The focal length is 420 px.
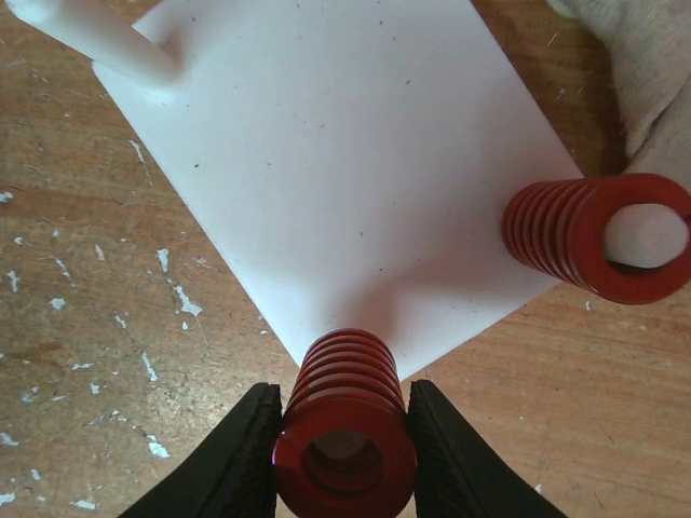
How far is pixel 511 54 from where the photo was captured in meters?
0.15

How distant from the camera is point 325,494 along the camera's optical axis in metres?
0.09

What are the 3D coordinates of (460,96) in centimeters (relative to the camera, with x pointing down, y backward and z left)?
(-5.4, -14.0, -4.0)

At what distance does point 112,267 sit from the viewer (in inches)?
6.76

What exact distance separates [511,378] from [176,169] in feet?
0.49

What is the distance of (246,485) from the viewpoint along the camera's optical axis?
0.07 m

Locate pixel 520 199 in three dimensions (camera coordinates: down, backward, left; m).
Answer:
(-0.018, -0.133, -0.057)

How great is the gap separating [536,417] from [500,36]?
146 mm

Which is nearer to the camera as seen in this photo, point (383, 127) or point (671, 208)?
point (671, 208)

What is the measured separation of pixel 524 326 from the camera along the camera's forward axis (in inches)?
6.38

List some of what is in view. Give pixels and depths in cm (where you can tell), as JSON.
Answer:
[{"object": "large red spring", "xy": [343, 433]}, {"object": "white base plate", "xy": [325, 162], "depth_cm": 14.6}]

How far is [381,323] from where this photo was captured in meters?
0.15

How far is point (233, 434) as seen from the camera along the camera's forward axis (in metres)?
0.07

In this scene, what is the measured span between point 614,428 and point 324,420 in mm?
140

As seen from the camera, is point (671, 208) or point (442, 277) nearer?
point (671, 208)

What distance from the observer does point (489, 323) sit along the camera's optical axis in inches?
5.82

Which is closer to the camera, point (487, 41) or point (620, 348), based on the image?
point (487, 41)
